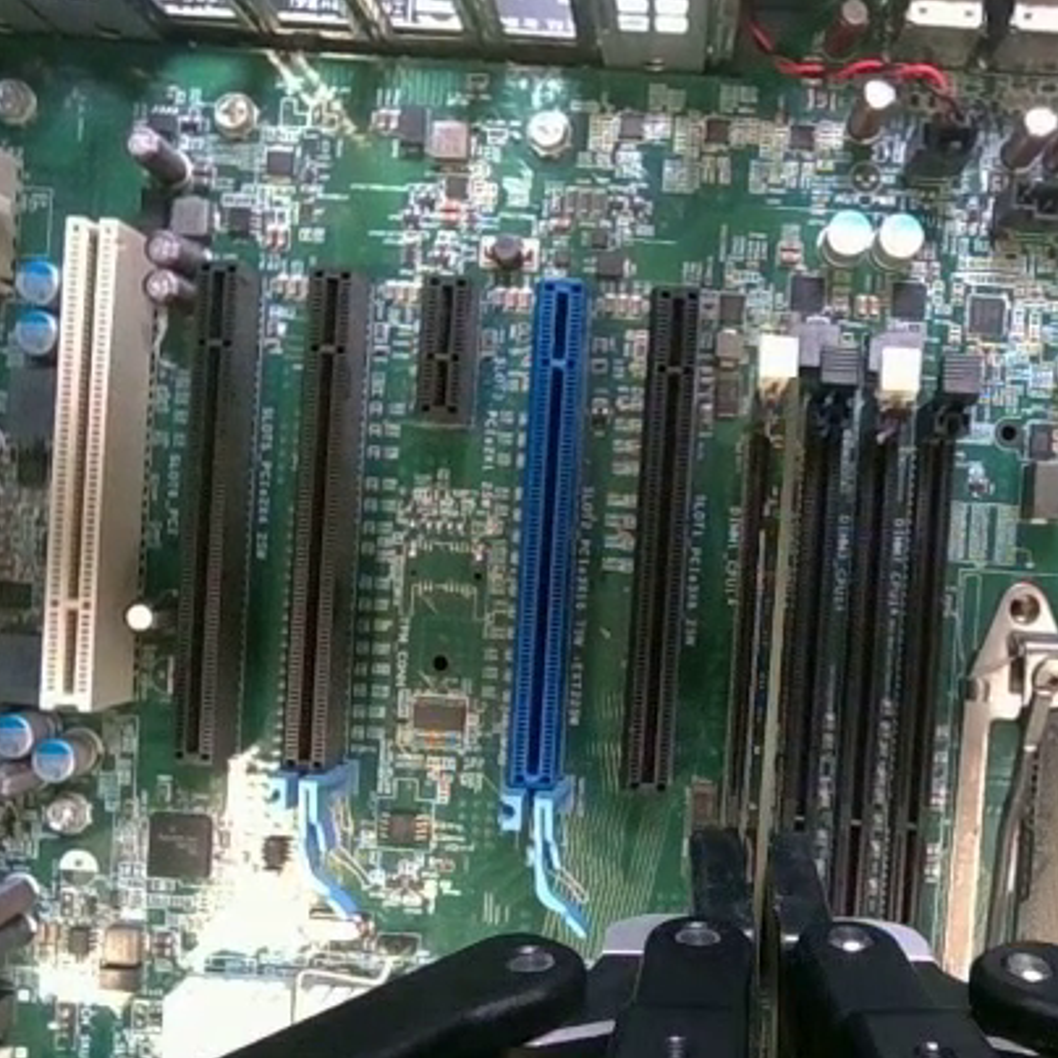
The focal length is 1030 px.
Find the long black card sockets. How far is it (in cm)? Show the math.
Position in the image: (661, 540)
Edges: (646, 787), (677, 290)
Apparent size = sqrt((677 - 646)^2 + (787 - 290)^2) = 498 px
Actual size ≈ 8.9 cm
Depth = focal length * actual size / apparent size = 1030 * 8.9 / 498 = 18.4 cm
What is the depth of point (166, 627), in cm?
18.6
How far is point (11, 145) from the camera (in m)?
0.188
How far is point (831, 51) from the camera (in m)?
0.185
